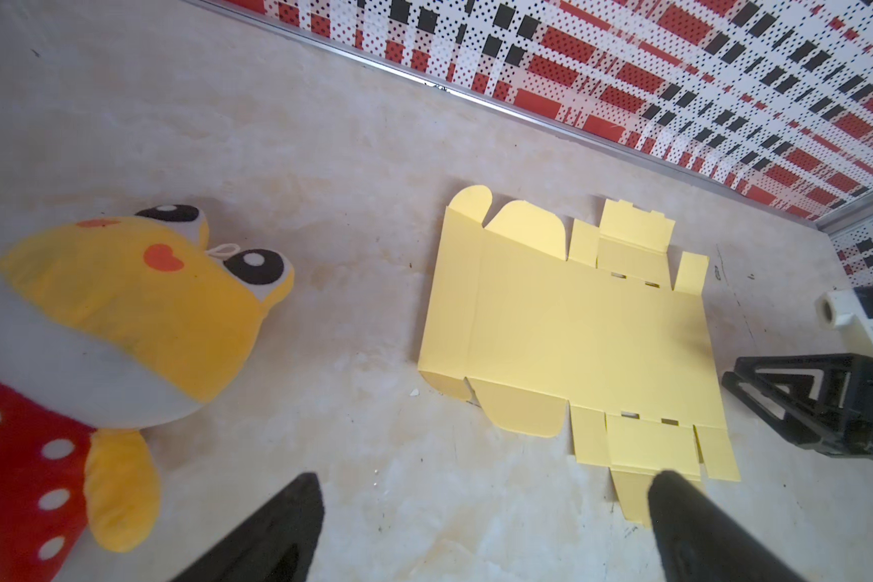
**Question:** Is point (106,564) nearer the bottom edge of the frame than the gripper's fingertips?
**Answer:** Yes

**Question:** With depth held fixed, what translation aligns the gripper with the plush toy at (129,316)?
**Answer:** 0.154m to the left, 0.015m up

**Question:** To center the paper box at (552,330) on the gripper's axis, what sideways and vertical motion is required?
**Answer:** 0.067m to the right, 0.087m down

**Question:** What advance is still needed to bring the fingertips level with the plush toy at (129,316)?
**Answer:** Around 0.069m

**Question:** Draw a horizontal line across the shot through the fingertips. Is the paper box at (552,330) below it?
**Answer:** No

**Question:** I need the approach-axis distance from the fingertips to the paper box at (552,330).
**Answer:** Around 0.221m

